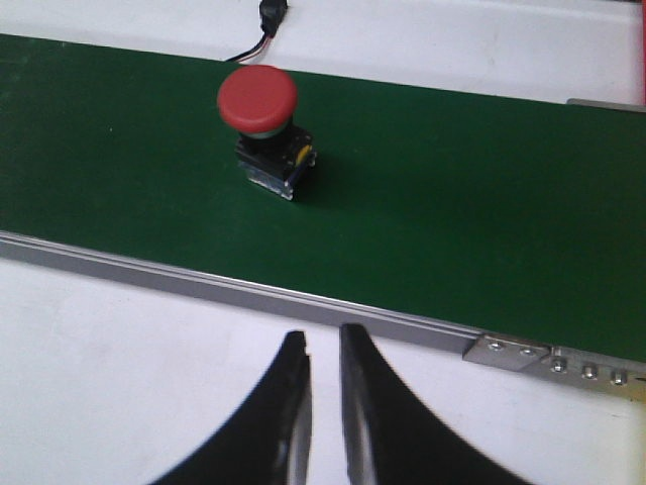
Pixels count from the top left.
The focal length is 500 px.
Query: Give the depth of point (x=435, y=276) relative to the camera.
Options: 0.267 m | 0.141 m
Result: 0.267 m
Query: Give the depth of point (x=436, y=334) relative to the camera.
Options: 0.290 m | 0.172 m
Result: 0.290 m
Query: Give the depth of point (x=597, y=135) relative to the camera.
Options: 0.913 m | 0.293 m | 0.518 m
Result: 0.293 m
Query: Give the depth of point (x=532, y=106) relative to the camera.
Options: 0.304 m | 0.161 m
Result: 0.304 m
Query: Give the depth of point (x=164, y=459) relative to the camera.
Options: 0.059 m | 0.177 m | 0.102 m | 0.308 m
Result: 0.308 m
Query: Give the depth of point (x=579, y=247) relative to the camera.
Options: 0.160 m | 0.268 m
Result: 0.268 m
